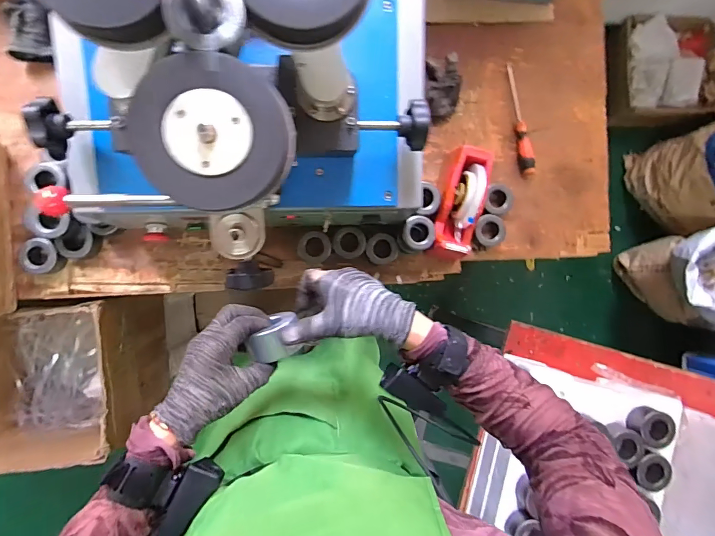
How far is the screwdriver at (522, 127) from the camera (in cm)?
80.3
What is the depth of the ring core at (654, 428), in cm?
67.8
